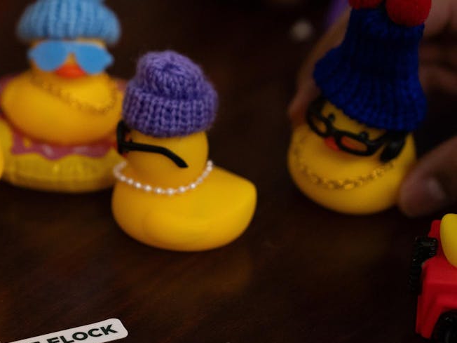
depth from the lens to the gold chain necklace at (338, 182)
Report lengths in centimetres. I'd say 46.4 centimetres.
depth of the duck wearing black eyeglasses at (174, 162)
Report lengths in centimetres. I'd say 44.4 centimetres.
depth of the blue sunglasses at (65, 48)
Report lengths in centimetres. I'd say 47.7 centimetres.
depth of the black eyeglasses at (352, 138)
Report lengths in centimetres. I'd say 45.1 centimetres.
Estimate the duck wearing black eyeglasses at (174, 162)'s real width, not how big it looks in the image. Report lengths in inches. Roughly 1.8 inches.
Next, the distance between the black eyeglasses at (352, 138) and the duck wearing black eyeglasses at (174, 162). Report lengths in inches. Best guess: 2.5 inches.
